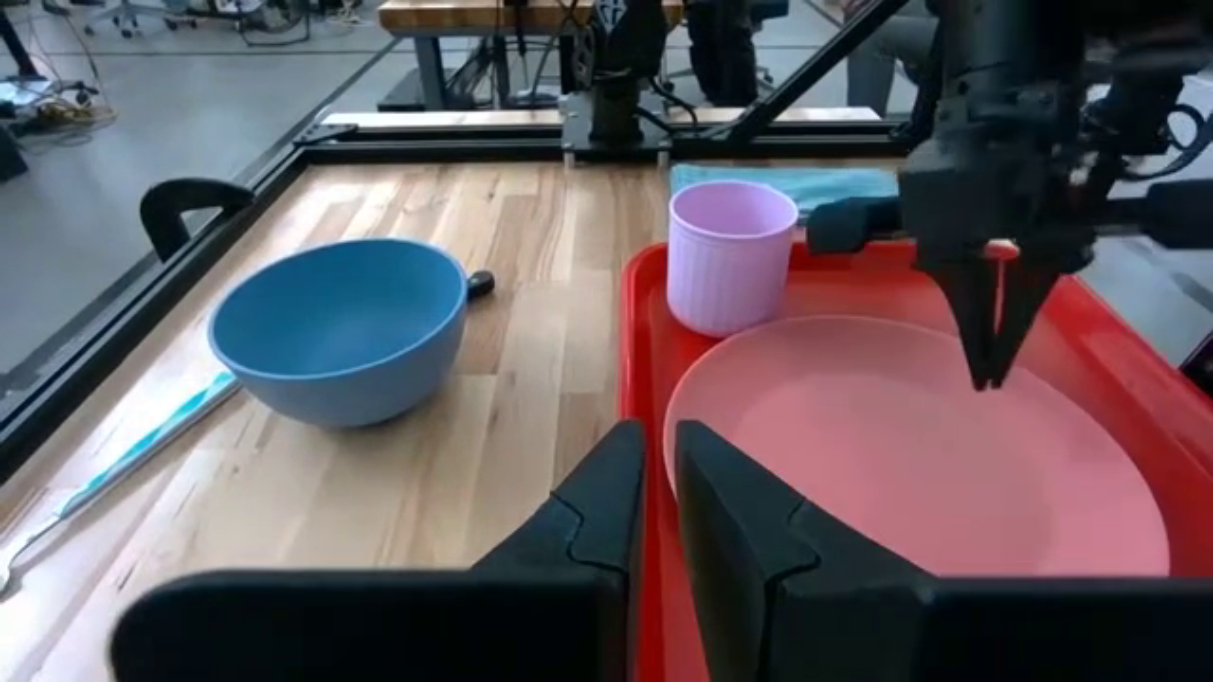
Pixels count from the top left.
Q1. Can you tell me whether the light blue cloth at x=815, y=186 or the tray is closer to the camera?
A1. I'd say the tray.

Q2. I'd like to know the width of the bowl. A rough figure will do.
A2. The bowl: about 0.14 meters.

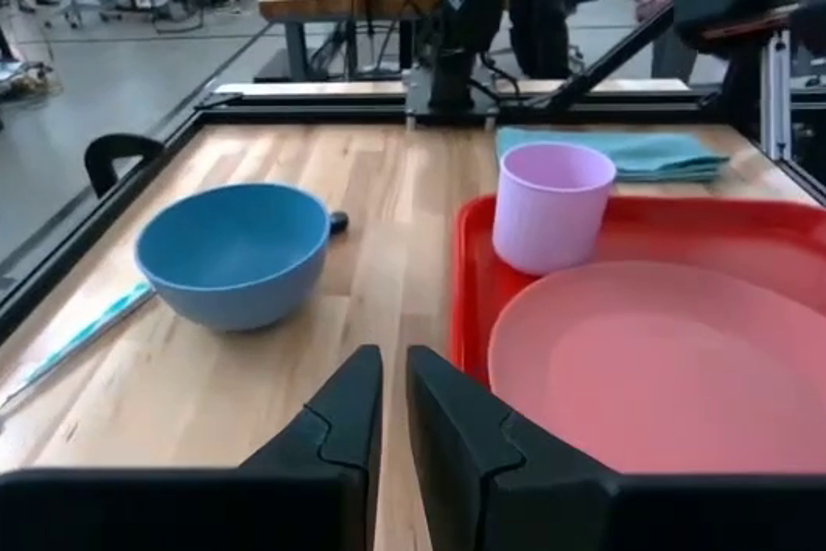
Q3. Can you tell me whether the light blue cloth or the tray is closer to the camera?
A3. I'd say the tray.

